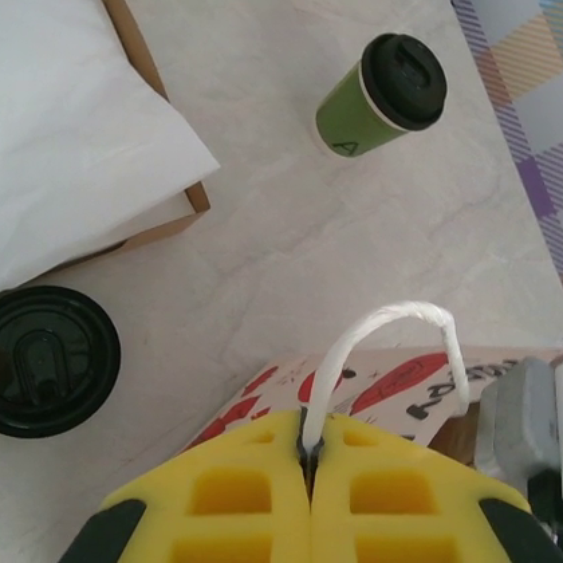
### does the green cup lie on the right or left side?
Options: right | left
right

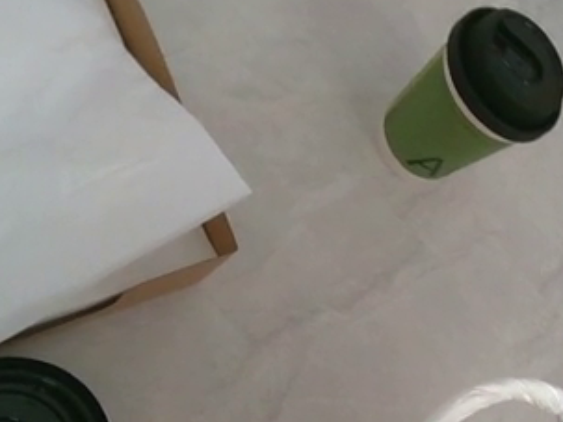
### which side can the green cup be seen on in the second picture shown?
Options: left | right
right

